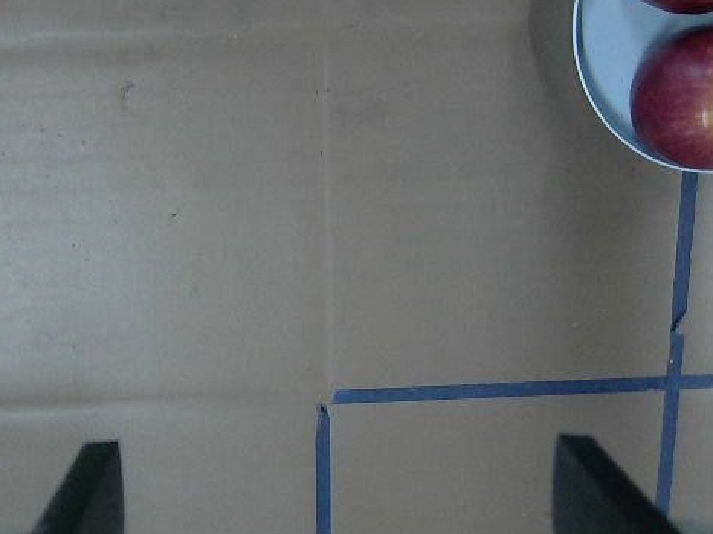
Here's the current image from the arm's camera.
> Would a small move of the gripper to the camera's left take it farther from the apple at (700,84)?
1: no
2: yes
2
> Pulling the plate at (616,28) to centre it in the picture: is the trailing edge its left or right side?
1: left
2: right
2
